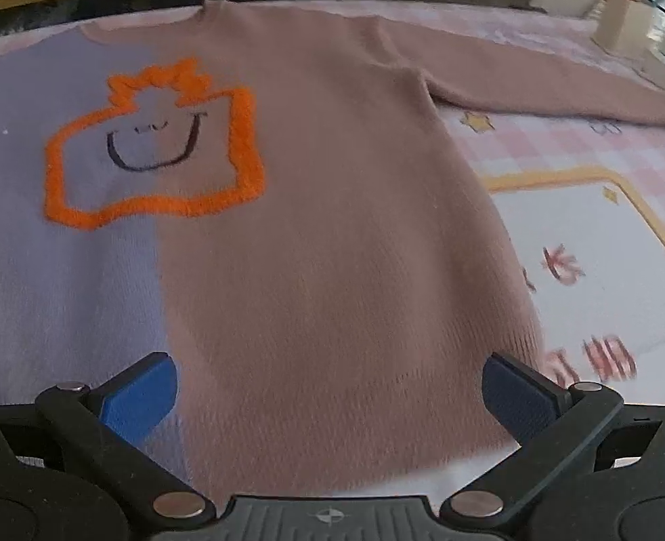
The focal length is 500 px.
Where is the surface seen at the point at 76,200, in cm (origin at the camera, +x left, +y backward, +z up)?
(14.5, -26.0, 3.8)

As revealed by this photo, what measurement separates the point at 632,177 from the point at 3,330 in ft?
1.348

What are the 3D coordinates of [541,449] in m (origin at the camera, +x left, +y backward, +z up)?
(-0.032, -0.070, -0.028)

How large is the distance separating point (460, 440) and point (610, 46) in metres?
0.501

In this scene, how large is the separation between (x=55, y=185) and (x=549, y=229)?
295 millimetres

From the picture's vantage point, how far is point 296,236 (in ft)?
0.837

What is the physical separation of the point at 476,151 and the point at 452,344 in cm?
16.1

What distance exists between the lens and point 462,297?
237 mm

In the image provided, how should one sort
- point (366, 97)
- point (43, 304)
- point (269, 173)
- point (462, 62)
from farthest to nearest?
point (462, 62)
point (366, 97)
point (269, 173)
point (43, 304)

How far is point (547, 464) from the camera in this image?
0.217 ft

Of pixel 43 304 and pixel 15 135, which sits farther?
pixel 15 135

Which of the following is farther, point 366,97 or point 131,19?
point 131,19

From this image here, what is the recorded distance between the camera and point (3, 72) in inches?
13.80

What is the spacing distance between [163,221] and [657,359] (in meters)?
0.271

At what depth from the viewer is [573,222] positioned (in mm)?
288

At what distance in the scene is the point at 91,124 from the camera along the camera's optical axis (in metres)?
0.306

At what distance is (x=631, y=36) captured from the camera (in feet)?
1.498

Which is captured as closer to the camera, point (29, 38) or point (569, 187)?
point (569, 187)

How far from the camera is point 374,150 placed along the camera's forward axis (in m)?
0.302

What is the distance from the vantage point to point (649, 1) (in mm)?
431

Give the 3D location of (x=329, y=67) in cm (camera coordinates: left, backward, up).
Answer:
(0.2, -36.7, 15.5)

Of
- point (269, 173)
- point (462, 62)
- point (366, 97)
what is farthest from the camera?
point (462, 62)

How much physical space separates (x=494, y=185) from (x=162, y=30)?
0.324 meters
